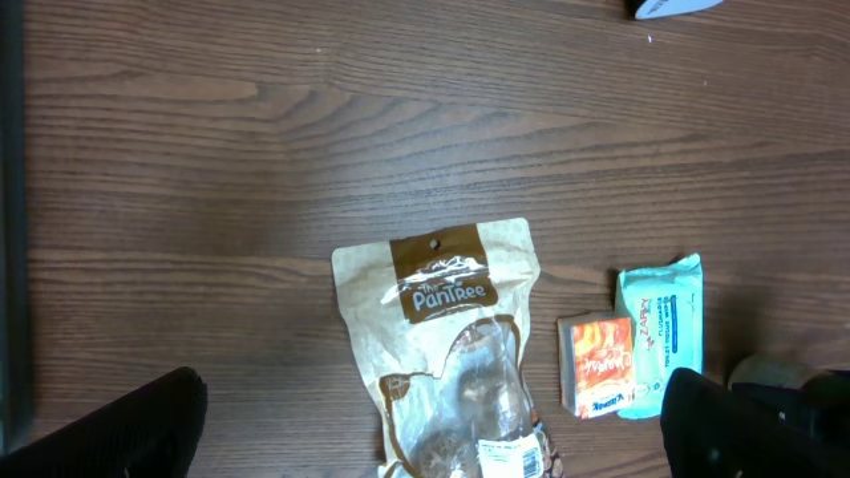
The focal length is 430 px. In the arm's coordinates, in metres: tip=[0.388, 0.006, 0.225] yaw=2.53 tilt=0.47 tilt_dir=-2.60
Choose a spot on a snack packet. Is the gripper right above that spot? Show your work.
Snack packet: pixel (432, 287)
Where the gripper would land: (362, 278)
Error right in the picture ≈ 0.049 m
Error up in the picture ≈ -0.006 m
Picture right, in the arm's axes = (cos(yaw), sin(yaw)) = (cos(2.53), sin(2.53)) = (-0.819, 0.574)
Picture up, in the arm's axes = (-sin(yaw), cos(yaw)) = (-0.574, -0.819)
Move = error right · picture right + error up · picture up = 0.049 · (-0.819, 0.574) + (-0.006) · (-0.574, -0.819) = (-0.037, 0.033) m
Goal = tip + move = (0.388, 0.006) + (-0.037, 0.033) = (0.351, 0.039) m
Length of the move = √((-0.037)² + 0.033²) = 0.050 m
Lined up (within 0.02 m)? 0.050 ≥ 0.02, so no
